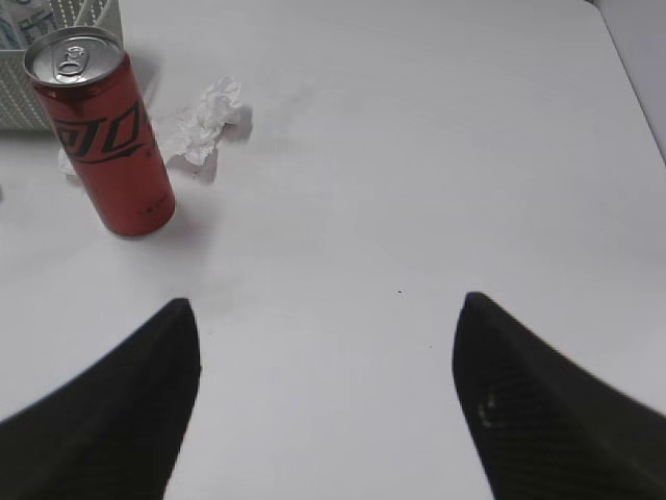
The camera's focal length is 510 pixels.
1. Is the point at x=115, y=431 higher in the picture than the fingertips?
No.
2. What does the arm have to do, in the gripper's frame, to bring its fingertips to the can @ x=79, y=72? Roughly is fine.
Left: 0.13 m, up: 0.04 m, forward: 0.19 m.
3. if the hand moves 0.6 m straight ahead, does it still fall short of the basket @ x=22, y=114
No.
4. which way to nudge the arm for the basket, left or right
Left.
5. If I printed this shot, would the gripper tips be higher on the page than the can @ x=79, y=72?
No.
